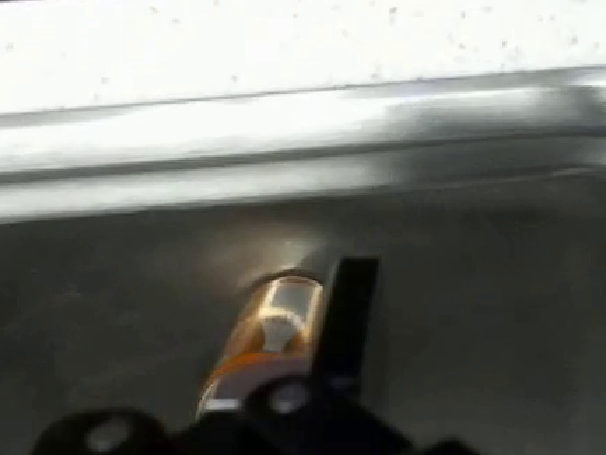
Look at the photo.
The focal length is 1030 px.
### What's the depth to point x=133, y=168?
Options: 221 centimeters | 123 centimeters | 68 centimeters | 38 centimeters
38 centimeters

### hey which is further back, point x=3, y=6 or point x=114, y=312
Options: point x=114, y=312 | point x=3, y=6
point x=114, y=312

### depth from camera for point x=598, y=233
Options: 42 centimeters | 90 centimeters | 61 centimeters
42 centimeters

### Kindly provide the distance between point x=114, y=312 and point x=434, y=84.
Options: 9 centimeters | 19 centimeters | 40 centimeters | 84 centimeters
19 centimeters

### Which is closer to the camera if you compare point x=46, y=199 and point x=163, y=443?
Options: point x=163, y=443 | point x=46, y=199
point x=163, y=443

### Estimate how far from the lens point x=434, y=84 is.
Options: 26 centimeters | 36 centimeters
36 centimeters

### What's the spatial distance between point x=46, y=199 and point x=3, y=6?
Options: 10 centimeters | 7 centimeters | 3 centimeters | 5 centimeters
7 centimeters

